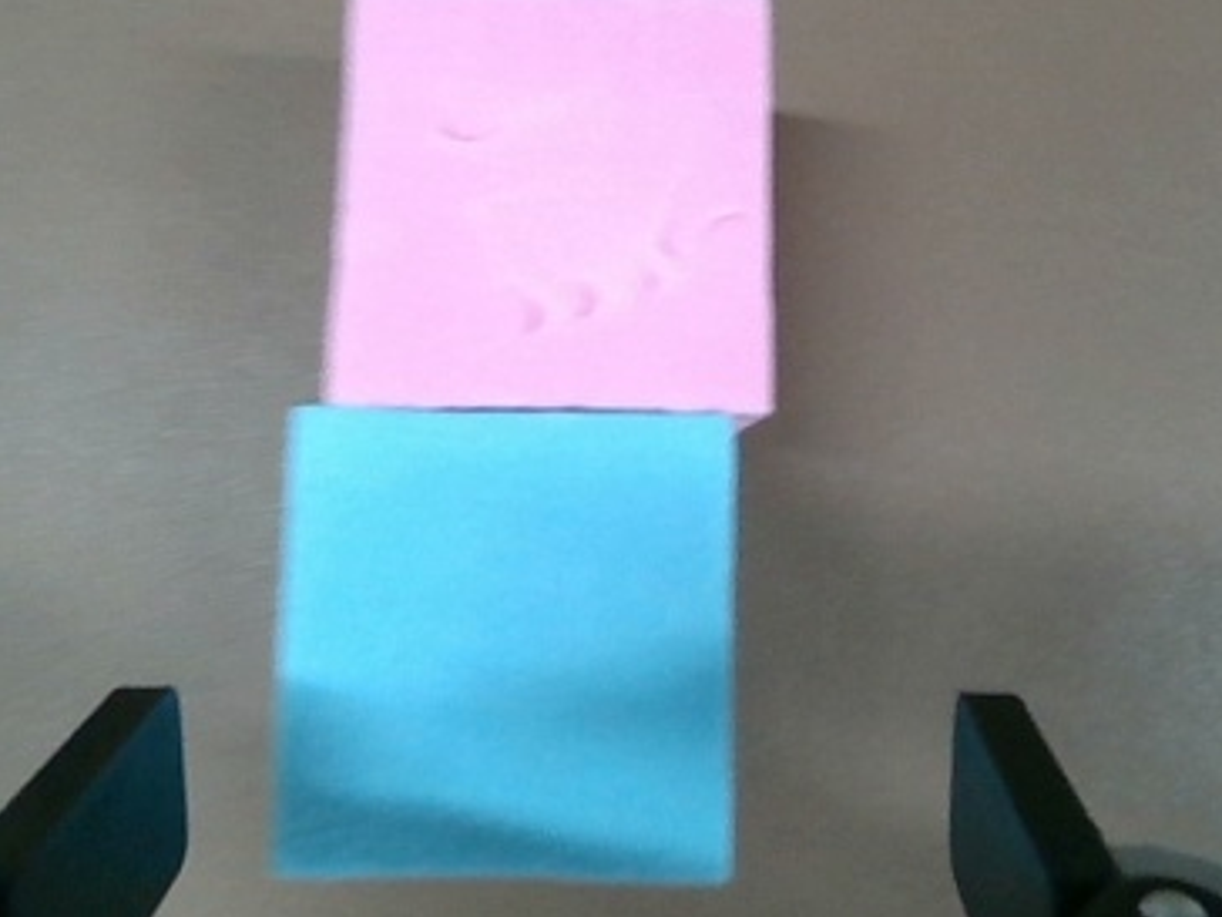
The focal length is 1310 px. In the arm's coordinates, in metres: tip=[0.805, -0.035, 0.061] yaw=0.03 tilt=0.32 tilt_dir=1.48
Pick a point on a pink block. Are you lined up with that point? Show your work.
Pink block: at (552, 243)
Where the gripper would land: (566, 764)
Gap right in the picture: about -0.002 m
Gap up in the picture: about 0.069 m
Picture right, in the arm's axes = (cos(yaw), sin(yaw)) = (cos(0.03), sin(0.03)) = (1.000, 0.030)
Picture up, in the arm's axes = (-sin(yaw), cos(yaw)) = (-0.030, 1.000)
Move = gap right * picture right + gap up * picture up = -0.002 * (1.000, 0.030) + 0.069 * (-0.030, 1.000) = (-0.004, 0.069) m
New position = tip + move = (0.805, -0.035) + (-0.004, 0.069) = (0.801, 0.034) m
Distance to move = sqrt((-0.004)^2 + 0.069^2) = 0.069 m
Lined up (within 0.02 m)? 0.069 >= 0.02, so no
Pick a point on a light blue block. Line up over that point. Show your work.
Light blue block: at (508, 586)
Where the gripper would land: (566, 764)
Gap right in the picture: about -0.007 m
Gap up in the picture: about 0.022 m
Picture right, in the arm's axes = (cos(yaw), sin(yaw)) = (cos(0.03), sin(0.03)) = (1.000, 0.030)
Picture up, in the arm's axes = (-sin(yaw), cos(yaw)) = (-0.030, 1.000)
Move = gap right * picture right + gap up * picture up = -0.007 * (1.000, 0.030) + 0.022 * (-0.030, 1.000) = (-0.008, 0.022) m
New position = tip + move = (0.805, -0.035) + (-0.008, 0.022) = (0.797, -0.013) m
Distance to move = sqrt((-0.008)^2 + 0.022^2) = 0.023 m
Lined up before the move (within 0.02 m)? 0.023 >= 0.02, so no
